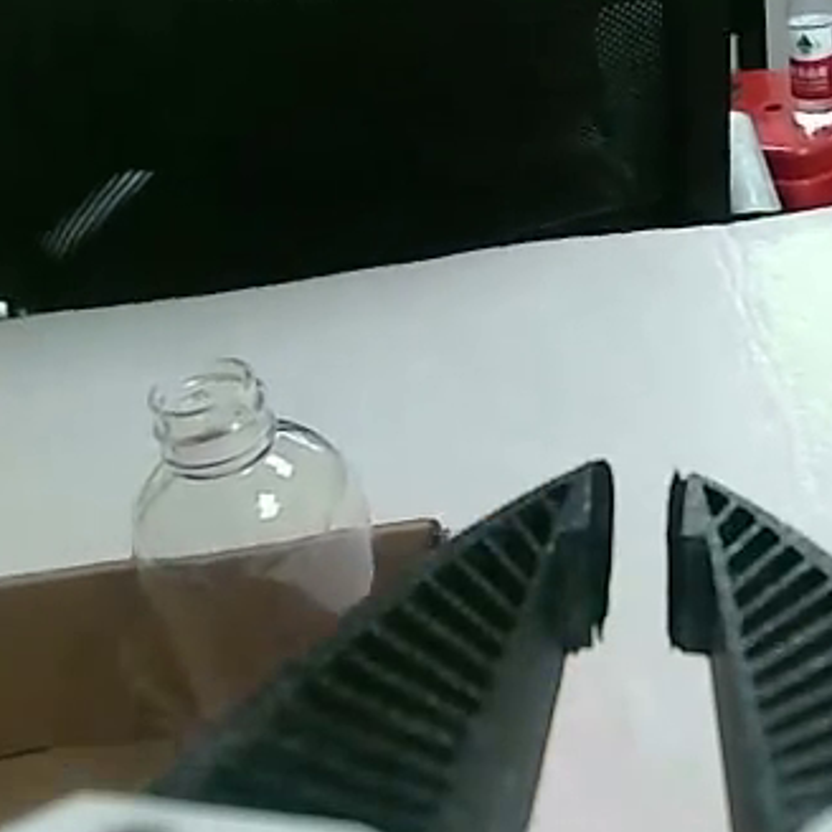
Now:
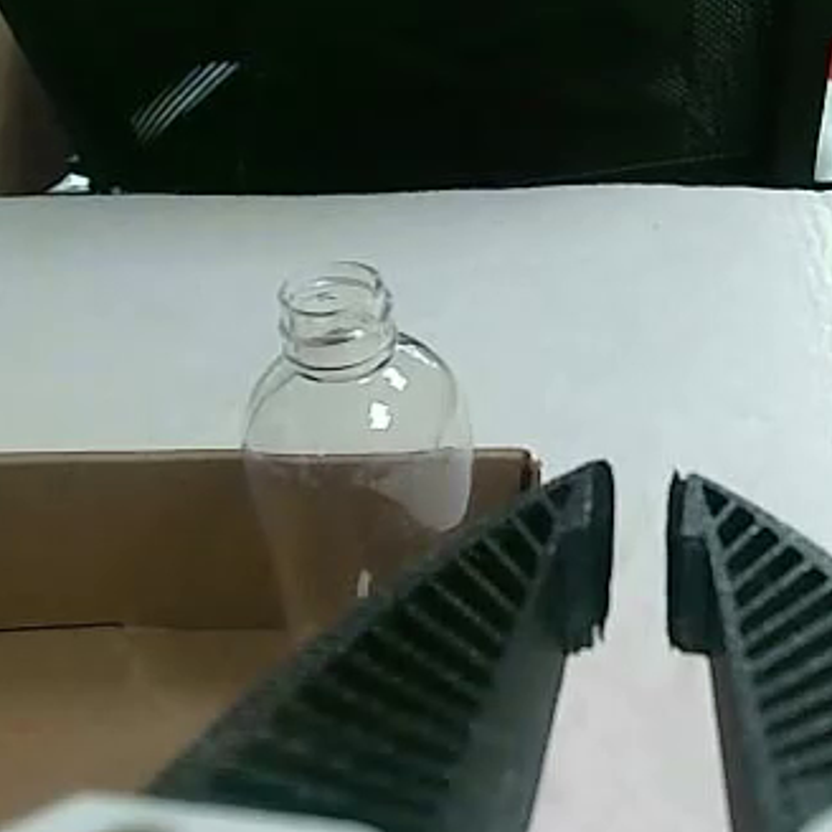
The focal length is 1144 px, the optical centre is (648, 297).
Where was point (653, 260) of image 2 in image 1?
[569, 312]
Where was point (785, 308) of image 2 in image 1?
[701, 343]
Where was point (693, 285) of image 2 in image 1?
[610, 332]
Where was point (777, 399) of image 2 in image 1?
[699, 435]
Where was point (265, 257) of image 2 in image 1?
[183, 359]
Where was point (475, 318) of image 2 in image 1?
[397, 393]
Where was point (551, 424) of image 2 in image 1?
[478, 489]
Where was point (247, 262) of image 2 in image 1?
[165, 367]
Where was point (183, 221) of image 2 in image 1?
[99, 334]
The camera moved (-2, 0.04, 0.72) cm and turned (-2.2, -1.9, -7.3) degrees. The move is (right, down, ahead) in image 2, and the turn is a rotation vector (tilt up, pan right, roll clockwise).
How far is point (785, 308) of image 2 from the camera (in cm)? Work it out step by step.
Match in image 1: (701, 343)
Lens distortion: small
With the camera's turn undone = (701, 343) rotated by (2.2, 1.9, 7.3) degrees = (735, 308)
Disparity in x = 735 - 785 = -50 px
Pixels from centre = 735 - 648 = 87 px
Depth = (focal length × move right - pixels from centre × move ahead) / disparity = (1144 × (-2) - 87 × 0.72) / (-50) = (-2288 - 62.64) / (-50) = -2350.64 / (-50) = 47.0 cm
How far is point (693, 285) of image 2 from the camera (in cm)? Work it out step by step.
Match in image 1: (610, 332)
Lens distortion: small
With the camera's turn undone = (610, 332) rotated by (2.2, 1.9, 7.3) degrees = (647, 285)
Disparity in x = 647 - 693 = -46 px
Pixels from centre = 647 - 648 = -1 px
Depth = (focal length × move right - pixels from centre × move ahead) / disparity = (1144 × (-2) - (-1) × 0.72) / (-46) = (-2288 - (-0.72)) / (-46) = -2287.28 / (-46) = 49.7 cm
